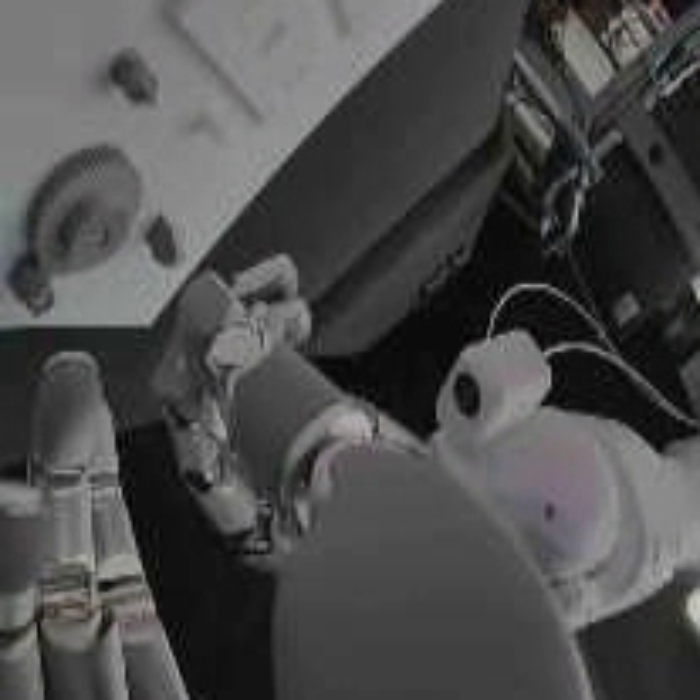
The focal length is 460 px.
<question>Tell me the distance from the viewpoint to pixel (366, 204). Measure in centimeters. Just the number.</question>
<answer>56.1</answer>
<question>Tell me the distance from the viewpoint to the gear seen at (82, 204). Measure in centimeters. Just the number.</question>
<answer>17.9</answer>
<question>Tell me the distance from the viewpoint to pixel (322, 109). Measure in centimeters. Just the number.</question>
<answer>31.0</answer>
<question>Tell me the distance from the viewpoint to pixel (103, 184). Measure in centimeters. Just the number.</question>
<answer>18.3</answer>
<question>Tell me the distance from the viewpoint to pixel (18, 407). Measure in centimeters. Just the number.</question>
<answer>27.6</answer>
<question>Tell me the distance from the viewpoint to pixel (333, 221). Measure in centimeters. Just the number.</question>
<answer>52.3</answer>
